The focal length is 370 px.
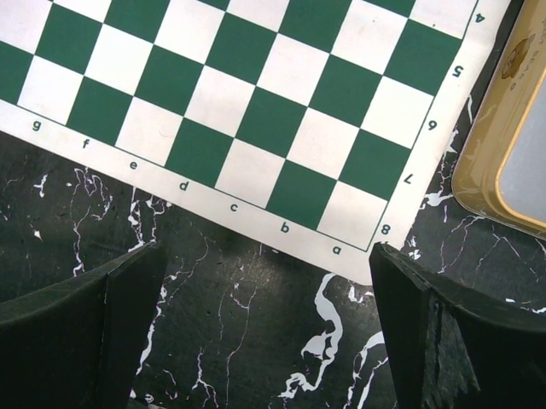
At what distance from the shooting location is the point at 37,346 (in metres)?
0.07

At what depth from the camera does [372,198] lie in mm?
244

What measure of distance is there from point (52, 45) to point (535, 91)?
0.29 meters

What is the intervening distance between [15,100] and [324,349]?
274mm

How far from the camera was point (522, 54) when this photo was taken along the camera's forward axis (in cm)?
20.5

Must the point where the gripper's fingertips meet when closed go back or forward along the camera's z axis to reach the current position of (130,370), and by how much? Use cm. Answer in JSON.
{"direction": "back", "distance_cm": 3.2}

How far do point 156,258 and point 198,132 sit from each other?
0.414ft

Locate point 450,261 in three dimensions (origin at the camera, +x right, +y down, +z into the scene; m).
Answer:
(0.119, 0.038, 0.243)

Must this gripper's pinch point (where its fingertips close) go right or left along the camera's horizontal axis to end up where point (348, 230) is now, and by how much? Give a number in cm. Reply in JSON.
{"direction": "right", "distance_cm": 5.4}

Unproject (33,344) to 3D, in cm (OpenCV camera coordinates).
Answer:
(-4.6, 2.7, 7.2)

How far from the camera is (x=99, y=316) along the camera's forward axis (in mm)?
98

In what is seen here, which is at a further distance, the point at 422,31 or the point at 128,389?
the point at 422,31

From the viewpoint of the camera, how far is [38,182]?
262 millimetres

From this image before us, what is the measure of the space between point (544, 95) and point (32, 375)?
11.36 inches

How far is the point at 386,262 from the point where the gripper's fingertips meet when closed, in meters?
0.05

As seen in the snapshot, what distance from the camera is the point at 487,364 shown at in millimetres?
64

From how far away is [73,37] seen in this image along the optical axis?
9.93 inches

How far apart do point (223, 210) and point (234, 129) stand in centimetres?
5.4

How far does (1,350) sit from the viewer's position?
0.211ft

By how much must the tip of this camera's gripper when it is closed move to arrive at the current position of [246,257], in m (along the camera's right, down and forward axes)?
(-0.015, 0.017, 0.105)

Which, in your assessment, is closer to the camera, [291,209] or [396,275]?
[396,275]

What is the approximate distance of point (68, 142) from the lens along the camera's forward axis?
0.844 ft

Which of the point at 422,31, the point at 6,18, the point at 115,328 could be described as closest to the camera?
the point at 115,328

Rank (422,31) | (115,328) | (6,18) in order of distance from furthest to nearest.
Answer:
(6,18) → (422,31) → (115,328)

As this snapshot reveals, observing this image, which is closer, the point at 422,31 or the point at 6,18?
the point at 422,31

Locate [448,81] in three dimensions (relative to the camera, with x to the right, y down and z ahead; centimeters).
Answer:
(11.3, -8.0, 23.5)

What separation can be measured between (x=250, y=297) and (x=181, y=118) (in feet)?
0.43
